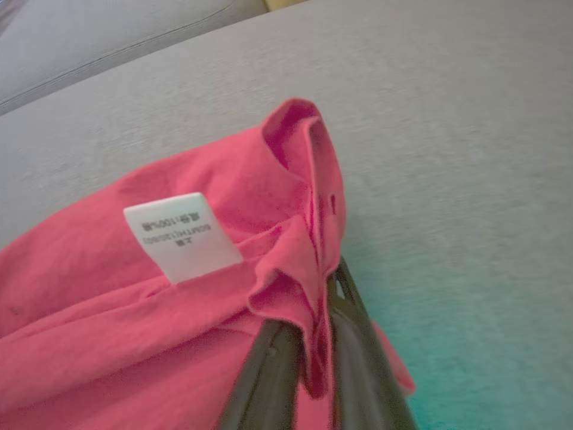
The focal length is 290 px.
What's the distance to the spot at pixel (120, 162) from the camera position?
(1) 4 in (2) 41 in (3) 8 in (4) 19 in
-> 3
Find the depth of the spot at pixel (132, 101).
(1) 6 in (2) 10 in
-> 2
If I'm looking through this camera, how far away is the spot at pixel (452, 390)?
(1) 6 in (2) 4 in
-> 2
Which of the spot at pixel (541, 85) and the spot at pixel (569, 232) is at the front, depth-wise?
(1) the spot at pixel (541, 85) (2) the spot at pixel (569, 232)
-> 2
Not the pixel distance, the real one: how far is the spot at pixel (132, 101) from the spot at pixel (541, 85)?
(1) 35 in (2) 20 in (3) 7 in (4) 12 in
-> 4
